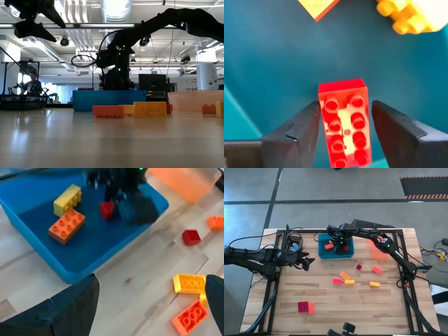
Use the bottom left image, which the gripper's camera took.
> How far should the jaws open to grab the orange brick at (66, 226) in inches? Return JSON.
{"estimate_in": 1.4}
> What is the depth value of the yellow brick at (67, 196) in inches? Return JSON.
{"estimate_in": 14.2}
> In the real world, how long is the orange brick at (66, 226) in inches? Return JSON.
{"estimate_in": 2.7}
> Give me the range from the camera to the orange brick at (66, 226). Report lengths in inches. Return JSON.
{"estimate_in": 13.3}
